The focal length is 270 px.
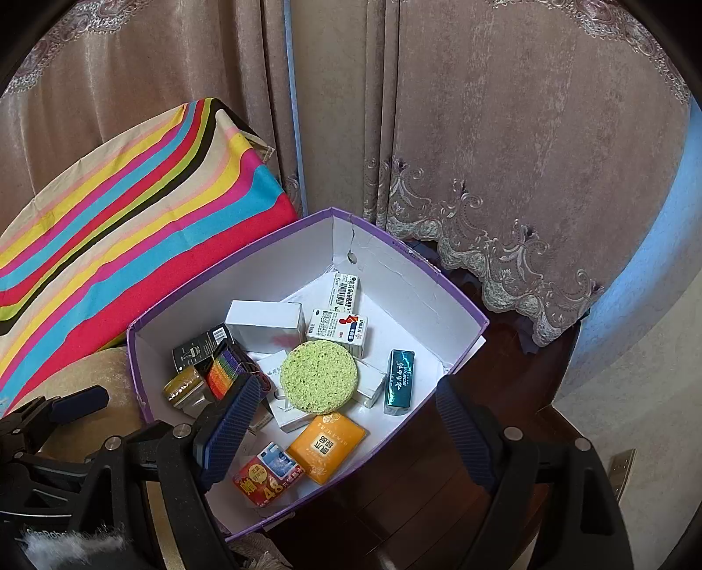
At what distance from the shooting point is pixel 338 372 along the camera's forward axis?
26.8 cm

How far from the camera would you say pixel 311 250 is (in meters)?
0.369

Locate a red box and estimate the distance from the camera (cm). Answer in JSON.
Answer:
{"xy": [267, 480], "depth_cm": 19.9}

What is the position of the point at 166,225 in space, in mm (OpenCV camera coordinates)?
(-291, -128, 357)

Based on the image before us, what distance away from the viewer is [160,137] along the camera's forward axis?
48.6 cm

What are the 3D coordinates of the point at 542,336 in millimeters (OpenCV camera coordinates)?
(726, 118, 800)

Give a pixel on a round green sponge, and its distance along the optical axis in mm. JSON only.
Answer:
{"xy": [320, 376], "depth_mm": 268}

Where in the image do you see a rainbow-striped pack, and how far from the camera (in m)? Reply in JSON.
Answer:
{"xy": [223, 373], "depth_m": 0.261}

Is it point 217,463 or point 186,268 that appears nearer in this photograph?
point 217,463

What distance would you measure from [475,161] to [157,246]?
84.1cm

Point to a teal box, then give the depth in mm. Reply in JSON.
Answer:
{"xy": [400, 381], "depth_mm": 286}

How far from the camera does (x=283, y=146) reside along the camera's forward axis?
0.678 m

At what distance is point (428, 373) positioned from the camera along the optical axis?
323 mm

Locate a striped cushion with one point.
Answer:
(109, 210)

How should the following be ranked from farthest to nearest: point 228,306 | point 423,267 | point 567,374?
point 567,374
point 228,306
point 423,267

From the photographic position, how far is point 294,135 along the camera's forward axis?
66.9 centimetres

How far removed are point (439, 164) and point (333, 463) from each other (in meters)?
0.916

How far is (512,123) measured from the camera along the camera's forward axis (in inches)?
19.95

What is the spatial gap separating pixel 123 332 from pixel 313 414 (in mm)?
247

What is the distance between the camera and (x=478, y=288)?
0.999 meters

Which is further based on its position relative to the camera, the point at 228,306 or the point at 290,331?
the point at 228,306

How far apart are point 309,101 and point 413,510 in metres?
1.243

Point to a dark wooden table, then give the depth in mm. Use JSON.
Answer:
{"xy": [431, 482], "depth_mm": 637}
